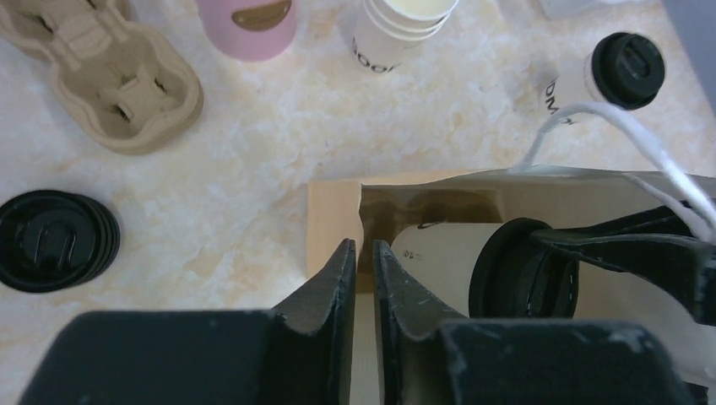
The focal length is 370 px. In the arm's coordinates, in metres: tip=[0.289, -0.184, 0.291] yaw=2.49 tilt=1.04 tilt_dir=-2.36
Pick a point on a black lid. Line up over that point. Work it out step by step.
Black lid: at (627, 61)
Where the gripper would land: (311, 257)
Error right in the image ≈ 0.327 m
Error up in the image ≈ 0.210 m
Image right, in the arm's axes = (cos(yaw), sin(yaw)) = (cos(2.49), sin(2.49)) = (-0.795, 0.606)
Image up, in the arm's axes = (-sin(yaw), cos(yaw)) = (-0.606, -0.795)
Move = error right × image right + error up × image up = 0.327 × (-0.795, 0.606) + 0.210 × (-0.606, -0.795) = (-0.387, 0.031) m
Target = tip + move = (0.289, -0.184) + (-0.387, 0.031) = (-0.098, -0.153) m
Distance to move = √((-0.387)² + 0.031²) = 0.388 m
Already lined up (within 0.02 m)? 0.388 ≥ 0.02, so no
